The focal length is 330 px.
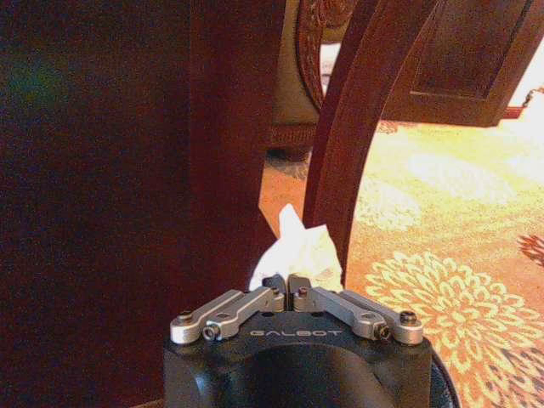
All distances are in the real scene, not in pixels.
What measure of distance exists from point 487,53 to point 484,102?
29.4 centimetres

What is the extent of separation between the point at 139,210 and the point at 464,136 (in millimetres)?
1895

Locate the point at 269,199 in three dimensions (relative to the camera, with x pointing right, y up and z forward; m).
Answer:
(0.000, 0.020, 1.067)

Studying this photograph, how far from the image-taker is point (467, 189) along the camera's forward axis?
1.321 metres

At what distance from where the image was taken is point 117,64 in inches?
22.30

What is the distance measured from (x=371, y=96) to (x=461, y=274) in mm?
714

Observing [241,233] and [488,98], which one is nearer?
[241,233]

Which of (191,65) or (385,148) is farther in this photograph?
(385,148)

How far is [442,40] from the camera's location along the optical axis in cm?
177.5

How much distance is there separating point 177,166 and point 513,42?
2103 mm

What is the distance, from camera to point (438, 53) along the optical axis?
1809mm

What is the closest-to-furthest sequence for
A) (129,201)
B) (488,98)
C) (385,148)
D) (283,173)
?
(129,201), (283,173), (385,148), (488,98)

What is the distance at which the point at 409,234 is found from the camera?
39.90 inches

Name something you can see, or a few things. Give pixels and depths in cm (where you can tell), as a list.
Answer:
- white tissue wad (297, 250)
- curved table leg (357, 127): 40.5 cm

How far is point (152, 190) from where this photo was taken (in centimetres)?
71.9

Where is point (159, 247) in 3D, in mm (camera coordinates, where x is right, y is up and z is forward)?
(-246, -95, 746)

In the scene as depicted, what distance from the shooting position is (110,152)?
64.0cm

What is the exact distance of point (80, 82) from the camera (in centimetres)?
55.8
